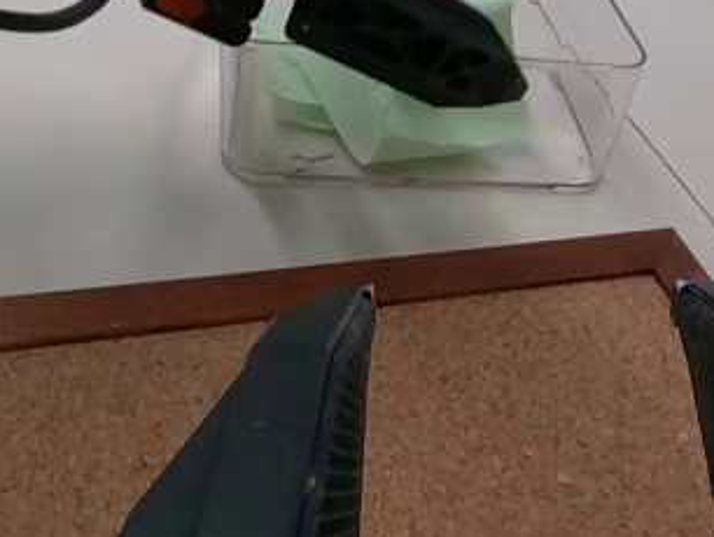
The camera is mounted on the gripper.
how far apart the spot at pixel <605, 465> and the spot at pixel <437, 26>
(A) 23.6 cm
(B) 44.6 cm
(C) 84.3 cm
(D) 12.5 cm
(D)
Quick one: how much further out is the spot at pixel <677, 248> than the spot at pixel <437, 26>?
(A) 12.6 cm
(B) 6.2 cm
(B)
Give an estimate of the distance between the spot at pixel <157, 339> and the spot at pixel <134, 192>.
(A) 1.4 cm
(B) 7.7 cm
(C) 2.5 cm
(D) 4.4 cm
(B)
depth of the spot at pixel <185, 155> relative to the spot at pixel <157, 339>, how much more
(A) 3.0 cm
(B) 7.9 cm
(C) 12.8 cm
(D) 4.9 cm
(B)
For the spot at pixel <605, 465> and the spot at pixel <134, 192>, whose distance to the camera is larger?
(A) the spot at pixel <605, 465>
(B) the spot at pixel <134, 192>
(B)
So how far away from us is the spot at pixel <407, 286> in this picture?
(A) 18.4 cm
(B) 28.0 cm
(B)
